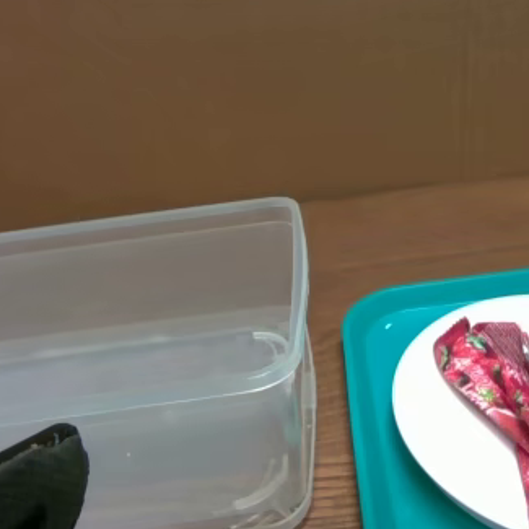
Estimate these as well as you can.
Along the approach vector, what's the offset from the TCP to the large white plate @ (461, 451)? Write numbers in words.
one hundred thirty-six millimetres

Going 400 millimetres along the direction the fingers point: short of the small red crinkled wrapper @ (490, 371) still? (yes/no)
no

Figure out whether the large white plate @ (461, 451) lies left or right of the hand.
right

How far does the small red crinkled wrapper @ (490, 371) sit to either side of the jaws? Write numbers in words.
right by eighty-seven millimetres

